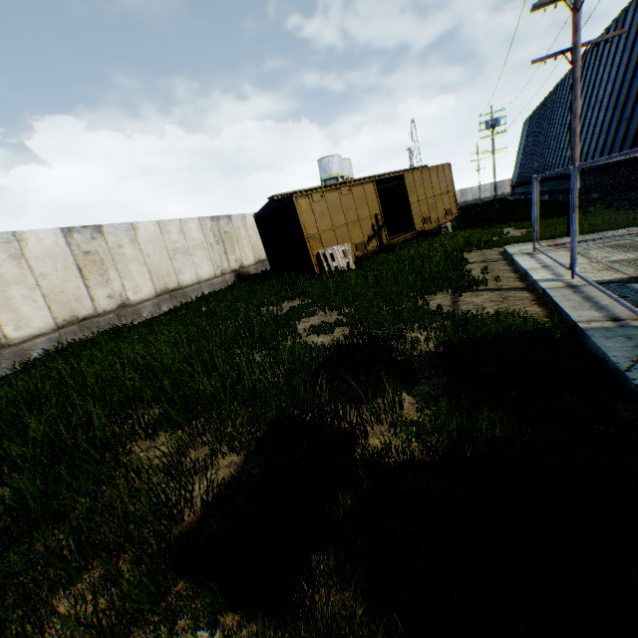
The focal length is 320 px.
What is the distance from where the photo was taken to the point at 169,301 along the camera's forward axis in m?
13.4

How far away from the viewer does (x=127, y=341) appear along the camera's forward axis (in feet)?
25.7

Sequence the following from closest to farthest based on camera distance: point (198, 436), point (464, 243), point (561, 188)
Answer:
1. point (198, 436)
2. point (464, 243)
3. point (561, 188)

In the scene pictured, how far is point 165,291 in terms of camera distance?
13.3m

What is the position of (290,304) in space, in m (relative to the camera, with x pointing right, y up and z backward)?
(-0.94, 0.48, -10.50)

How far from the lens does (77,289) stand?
10227mm

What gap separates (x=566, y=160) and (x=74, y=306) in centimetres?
3570

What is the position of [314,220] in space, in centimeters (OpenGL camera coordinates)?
(-19, 407, -1322)

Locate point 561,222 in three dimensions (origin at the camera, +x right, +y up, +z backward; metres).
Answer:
(11.18, 4.43, -14.69)

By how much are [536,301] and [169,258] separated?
42.9 ft

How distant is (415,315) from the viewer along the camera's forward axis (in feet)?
22.0

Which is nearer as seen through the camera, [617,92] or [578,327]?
[578,327]

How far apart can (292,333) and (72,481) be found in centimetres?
434

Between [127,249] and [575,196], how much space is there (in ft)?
43.7

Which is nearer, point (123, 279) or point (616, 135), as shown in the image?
point (123, 279)

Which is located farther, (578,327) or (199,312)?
(199,312)

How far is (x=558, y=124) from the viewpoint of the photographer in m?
31.5

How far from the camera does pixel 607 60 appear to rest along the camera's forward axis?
72.3 feet

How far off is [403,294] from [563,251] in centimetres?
502

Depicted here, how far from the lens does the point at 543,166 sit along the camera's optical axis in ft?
113

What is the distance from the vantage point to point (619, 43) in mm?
20562

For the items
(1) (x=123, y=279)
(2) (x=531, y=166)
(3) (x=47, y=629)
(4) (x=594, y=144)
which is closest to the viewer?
(3) (x=47, y=629)

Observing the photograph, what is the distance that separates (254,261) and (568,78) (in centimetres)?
3564
